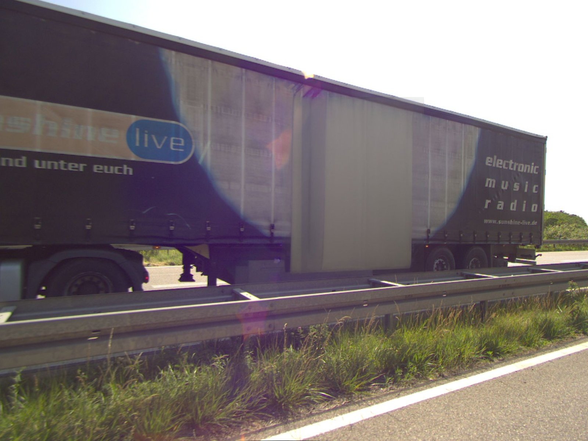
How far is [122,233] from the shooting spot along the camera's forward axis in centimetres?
484

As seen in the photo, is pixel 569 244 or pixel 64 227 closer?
pixel 64 227

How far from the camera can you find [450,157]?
27.6ft

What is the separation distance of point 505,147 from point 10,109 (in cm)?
1042

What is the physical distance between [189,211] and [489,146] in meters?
7.64

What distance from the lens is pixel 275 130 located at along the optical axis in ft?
19.7

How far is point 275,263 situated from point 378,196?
249cm

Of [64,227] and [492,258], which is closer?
[64,227]

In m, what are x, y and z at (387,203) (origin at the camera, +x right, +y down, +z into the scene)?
(1.88, -0.33, 7.38)

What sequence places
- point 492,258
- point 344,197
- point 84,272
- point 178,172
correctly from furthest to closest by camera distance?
point 492,258 > point 344,197 > point 178,172 > point 84,272

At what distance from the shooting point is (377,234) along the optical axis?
23.8 ft

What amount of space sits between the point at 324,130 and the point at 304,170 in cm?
83

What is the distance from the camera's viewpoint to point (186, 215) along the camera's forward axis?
17.4 ft

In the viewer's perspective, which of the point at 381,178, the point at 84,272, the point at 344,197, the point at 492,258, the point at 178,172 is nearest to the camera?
the point at 84,272

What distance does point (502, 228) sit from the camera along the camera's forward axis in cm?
952

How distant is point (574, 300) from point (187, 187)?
6.23m

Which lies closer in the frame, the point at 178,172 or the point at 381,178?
the point at 178,172

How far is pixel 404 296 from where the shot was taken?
433 cm

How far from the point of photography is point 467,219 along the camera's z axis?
345 inches

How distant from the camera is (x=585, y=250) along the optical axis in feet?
72.8

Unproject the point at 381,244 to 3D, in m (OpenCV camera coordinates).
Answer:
(1.91, 0.51, 7.95)

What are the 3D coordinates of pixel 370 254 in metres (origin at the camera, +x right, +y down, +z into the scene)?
(1.66, 0.71, 7.89)

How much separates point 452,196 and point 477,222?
3.74 ft
